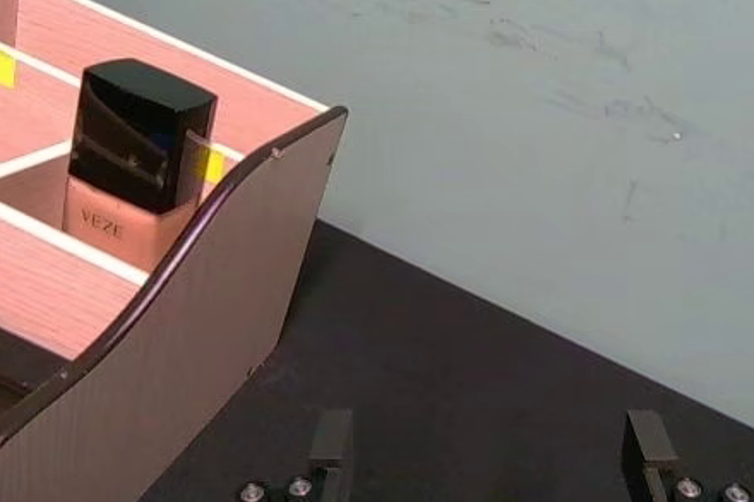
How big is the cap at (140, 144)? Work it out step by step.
True size: about 4.7 cm
Opposite edges: (130, 203), (153, 68)
Size in the image = sqrt((153 - 130)^2 + (203 - 68)^2) = 137 px
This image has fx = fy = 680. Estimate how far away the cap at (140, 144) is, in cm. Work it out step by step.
Distance from the camera = focal length * true size / size in the image = 680 * 4.7 / 137 = 23.3 cm
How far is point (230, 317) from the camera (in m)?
0.265
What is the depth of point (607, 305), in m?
0.462
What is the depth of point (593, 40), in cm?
40.5
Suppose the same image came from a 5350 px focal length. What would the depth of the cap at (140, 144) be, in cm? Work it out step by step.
Distance from the camera = focal length * true size / size in the image = 5350 * 4.7 / 137 = 183.5 cm
